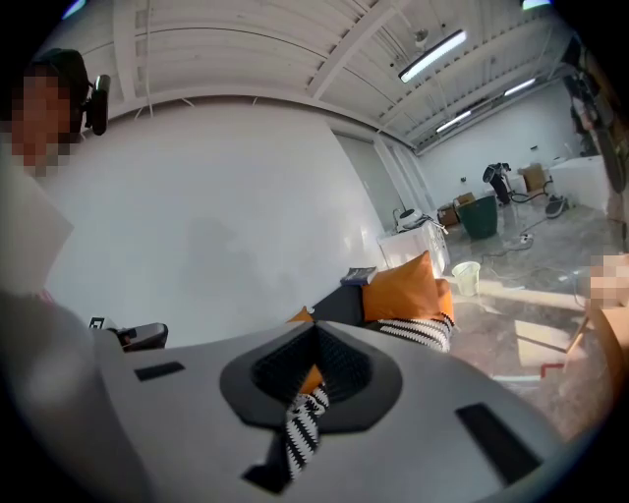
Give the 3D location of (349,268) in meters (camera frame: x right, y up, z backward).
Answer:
(0.288, -0.161, -1.208)

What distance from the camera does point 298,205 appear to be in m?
1.09

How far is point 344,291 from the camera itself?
104.6 cm

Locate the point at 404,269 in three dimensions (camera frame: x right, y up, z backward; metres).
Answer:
(0.520, -0.118, -0.782)

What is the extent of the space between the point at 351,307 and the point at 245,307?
26.95 inches

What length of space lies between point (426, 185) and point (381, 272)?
171.73 inches

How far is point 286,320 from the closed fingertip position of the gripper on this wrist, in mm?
853

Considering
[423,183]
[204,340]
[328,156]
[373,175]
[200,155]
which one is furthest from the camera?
[423,183]

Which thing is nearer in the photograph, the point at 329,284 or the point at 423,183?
the point at 329,284

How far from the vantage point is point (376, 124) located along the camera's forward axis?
7.323 feet

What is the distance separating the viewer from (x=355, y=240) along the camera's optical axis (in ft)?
4.36

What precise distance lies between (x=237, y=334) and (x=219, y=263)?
0.40 meters

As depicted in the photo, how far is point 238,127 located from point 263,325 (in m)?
1.54

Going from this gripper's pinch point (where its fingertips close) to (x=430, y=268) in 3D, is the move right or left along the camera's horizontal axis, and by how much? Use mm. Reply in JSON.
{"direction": "right", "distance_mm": 641}

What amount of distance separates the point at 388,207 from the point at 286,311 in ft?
7.19

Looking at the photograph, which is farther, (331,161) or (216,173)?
(331,161)

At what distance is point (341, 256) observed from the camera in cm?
119.7

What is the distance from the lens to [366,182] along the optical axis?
2.02m

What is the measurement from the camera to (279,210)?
1.00 meters

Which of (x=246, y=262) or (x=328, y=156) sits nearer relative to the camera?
(x=246, y=262)

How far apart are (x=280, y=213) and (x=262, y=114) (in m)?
1.15

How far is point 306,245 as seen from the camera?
1050 mm

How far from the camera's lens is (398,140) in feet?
10.41

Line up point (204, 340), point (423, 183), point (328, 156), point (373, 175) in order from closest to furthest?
point (204, 340) < point (328, 156) < point (373, 175) < point (423, 183)

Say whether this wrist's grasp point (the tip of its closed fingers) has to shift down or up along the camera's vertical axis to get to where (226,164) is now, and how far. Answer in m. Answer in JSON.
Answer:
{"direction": "up", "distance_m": 0.649}

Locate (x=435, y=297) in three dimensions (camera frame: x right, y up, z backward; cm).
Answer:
(63.3, -25.0, -63.1)

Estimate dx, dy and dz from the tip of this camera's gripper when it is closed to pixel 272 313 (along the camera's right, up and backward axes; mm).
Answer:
(-241, -330, -716)
